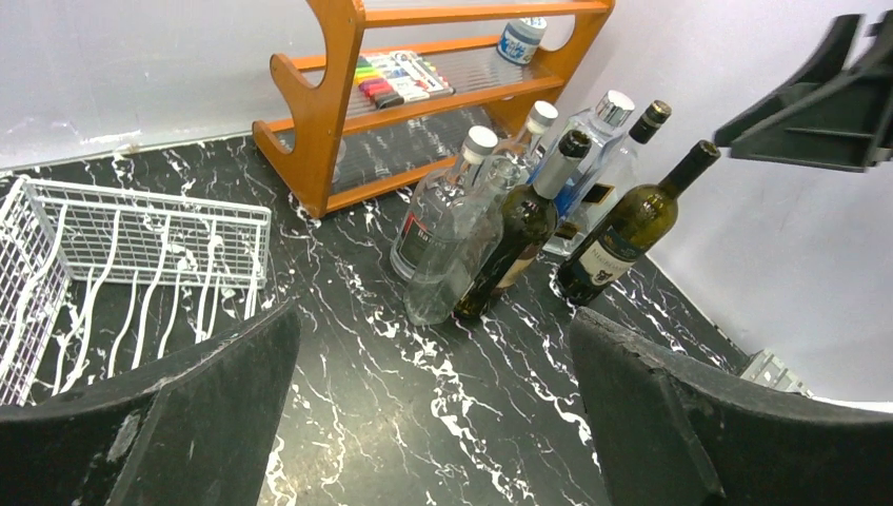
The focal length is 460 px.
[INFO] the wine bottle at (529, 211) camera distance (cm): 49
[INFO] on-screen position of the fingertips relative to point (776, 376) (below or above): above
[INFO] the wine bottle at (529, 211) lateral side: right
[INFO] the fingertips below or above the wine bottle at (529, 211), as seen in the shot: below
